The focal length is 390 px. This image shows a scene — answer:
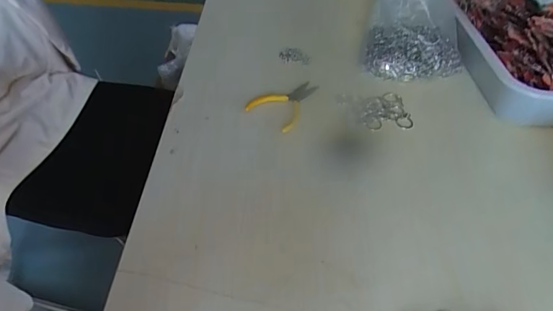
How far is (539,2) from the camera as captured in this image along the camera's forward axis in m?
0.65

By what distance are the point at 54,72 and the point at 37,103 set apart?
0.12 meters

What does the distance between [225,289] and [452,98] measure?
425mm

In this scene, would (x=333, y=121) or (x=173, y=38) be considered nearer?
(x=333, y=121)

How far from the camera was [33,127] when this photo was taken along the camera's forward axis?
0.89 m

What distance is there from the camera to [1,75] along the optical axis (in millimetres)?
895

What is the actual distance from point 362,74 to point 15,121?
0.77m

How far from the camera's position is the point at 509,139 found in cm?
53.9

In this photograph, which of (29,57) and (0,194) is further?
(29,57)

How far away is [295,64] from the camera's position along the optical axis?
63.9 cm

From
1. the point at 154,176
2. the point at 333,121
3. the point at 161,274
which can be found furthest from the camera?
the point at 333,121

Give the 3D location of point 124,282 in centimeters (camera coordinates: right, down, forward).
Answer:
(-14.6, 12.2, 37.5)

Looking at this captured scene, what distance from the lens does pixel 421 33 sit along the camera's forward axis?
0.63 meters

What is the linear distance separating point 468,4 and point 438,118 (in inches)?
8.73

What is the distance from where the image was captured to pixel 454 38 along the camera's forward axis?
0.62m

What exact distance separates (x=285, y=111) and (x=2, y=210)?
65.8cm

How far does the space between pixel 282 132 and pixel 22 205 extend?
1.862 ft

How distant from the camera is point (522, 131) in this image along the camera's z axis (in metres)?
0.55

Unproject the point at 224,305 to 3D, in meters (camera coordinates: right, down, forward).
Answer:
(-0.048, 0.140, 0.364)

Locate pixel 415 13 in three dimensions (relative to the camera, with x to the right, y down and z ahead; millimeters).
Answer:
(243, -247, 679)

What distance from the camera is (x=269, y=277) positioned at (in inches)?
15.09

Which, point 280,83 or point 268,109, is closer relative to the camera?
point 268,109

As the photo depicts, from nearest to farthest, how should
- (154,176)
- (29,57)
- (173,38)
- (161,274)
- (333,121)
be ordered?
(161,274), (154,176), (333,121), (29,57), (173,38)
